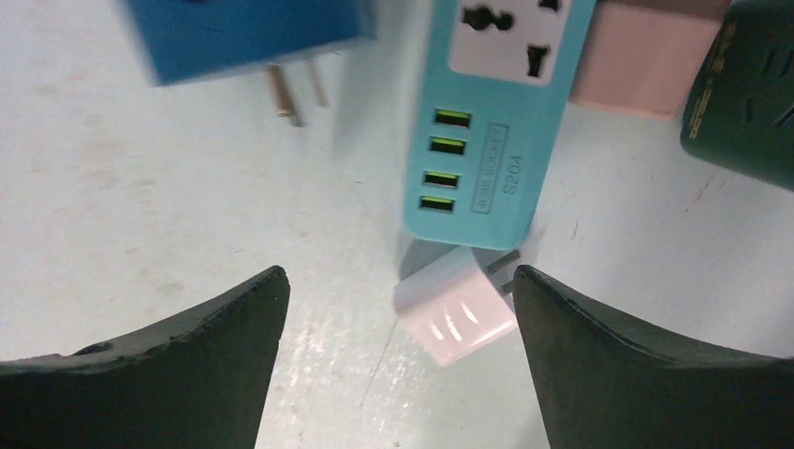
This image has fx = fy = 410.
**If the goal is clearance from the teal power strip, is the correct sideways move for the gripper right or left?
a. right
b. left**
b.

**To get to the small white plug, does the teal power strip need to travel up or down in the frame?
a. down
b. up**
a.

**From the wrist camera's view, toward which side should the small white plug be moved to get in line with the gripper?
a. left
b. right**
a.

